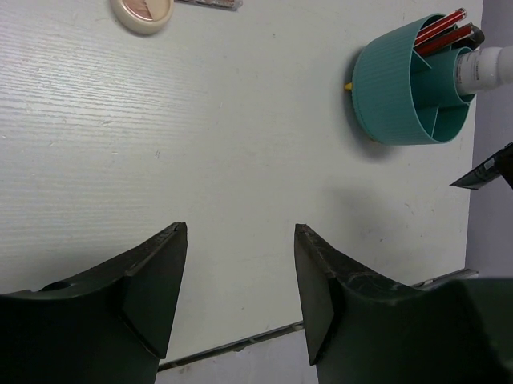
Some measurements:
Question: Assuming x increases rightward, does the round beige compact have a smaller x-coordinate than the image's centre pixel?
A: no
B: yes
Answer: B

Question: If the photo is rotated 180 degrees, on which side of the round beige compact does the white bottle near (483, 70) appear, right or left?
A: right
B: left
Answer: B

